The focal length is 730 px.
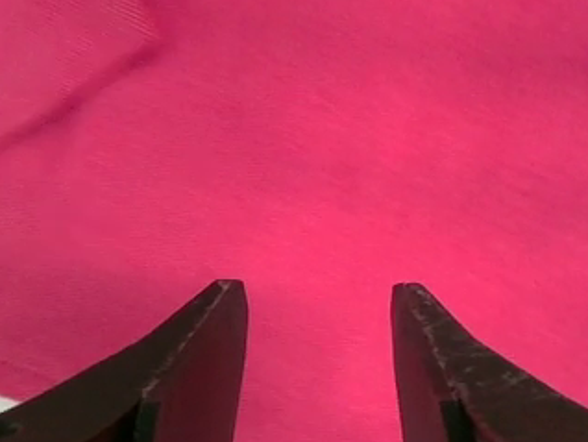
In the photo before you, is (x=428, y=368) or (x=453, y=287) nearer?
(x=428, y=368)

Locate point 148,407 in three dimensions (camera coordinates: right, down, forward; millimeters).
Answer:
(-16, 21, 84)

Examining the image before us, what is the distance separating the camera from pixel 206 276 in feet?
0.746

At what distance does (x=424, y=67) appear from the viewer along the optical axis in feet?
0.711

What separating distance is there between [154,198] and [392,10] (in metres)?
0.093

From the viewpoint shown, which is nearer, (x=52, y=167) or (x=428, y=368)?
(x=428, y=368)

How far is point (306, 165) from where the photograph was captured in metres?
0.223

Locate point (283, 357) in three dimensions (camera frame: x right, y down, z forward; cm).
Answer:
(-0.3, 4.3, 22.7)

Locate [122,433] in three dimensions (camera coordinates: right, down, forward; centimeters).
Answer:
(-1.7, 2.2, 7.6)

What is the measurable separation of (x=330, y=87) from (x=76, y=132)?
0.259 feet

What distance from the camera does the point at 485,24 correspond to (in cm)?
21.3

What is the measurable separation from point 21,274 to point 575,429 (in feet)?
0.641

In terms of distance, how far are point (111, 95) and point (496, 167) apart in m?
0.119

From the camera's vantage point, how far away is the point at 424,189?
22.0 centimetres

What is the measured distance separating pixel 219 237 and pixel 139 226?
2.5 centimetres

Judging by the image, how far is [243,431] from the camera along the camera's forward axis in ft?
0.753

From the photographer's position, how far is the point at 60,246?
0.752ft

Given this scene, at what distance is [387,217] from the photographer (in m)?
0.222

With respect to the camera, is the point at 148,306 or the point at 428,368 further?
the point at 148,306

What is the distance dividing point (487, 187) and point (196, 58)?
0.097 meters

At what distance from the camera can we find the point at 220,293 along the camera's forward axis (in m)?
0.135
